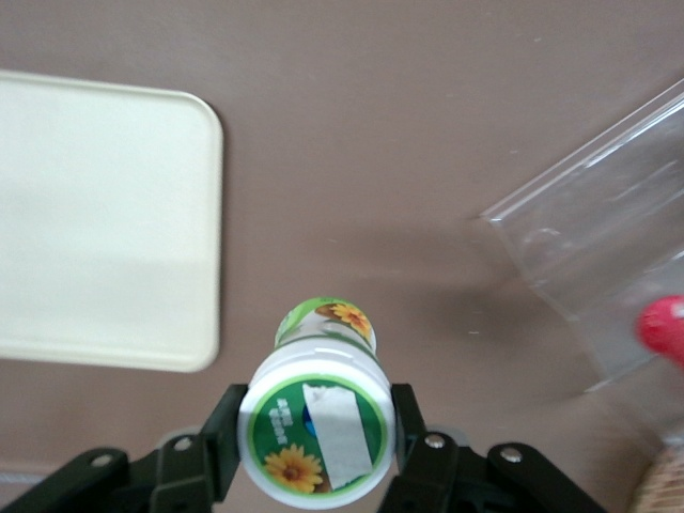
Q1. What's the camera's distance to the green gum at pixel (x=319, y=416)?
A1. 13.4 cm

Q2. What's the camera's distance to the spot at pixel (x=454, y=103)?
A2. 36.6 cm

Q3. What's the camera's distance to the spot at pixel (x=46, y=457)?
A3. 45.4 cm

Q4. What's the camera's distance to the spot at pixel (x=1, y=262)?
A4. 39.1 cm

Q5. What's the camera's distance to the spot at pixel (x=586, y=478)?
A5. 47.9 cm

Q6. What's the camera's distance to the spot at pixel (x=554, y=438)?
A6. 46.3 cm

